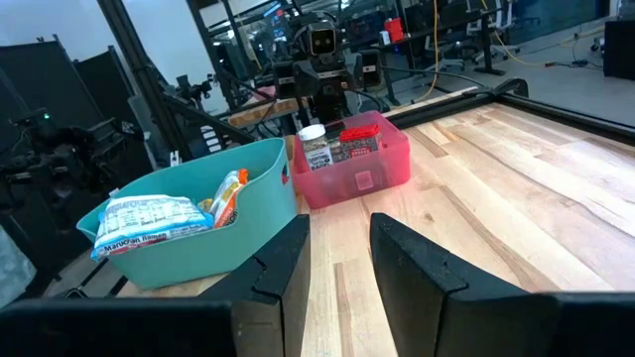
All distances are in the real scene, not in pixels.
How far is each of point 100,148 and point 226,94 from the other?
1.314m

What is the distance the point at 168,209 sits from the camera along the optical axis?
431 mm

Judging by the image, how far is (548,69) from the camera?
3773mm

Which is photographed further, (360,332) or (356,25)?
(356,25)

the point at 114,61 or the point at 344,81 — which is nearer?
the point at 344,81

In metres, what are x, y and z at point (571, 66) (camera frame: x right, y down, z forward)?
(2.860, -1.232, 3.575)

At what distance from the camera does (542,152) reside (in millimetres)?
467

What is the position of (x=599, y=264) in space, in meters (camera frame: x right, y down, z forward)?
(0.243, 0.074, 0.274)

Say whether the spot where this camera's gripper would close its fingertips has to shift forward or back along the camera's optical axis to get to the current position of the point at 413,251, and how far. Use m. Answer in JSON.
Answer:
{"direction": "back", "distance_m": 0.029}

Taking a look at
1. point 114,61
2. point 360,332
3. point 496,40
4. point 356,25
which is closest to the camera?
point 360,332

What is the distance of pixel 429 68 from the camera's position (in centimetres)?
448.3

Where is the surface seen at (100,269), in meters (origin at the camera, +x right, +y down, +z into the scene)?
(-1.565, 0.670, 2.337)

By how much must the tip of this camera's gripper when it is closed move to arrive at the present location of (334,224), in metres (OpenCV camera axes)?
(0.017, 0.049, 0.355)

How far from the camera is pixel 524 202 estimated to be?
14.88 inches

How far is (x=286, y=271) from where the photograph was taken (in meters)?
0.068

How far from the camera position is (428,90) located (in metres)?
4.118

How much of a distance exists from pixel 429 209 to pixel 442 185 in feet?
0.212

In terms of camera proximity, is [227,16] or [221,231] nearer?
[221,231]

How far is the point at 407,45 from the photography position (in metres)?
4.401

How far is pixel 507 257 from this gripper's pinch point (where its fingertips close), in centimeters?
27.6

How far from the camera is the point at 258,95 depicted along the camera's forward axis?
6.711 feet

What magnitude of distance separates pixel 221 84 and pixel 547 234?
6.810ft

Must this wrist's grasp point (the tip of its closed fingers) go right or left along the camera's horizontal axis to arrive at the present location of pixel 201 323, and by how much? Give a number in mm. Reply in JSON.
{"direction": "left", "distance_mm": 23}

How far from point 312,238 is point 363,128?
21.6 cm

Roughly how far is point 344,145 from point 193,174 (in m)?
0.262

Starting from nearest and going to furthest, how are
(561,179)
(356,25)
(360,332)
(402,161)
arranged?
(360,332), (561,179), (402,161), (356,25)

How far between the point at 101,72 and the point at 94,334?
402.0cm
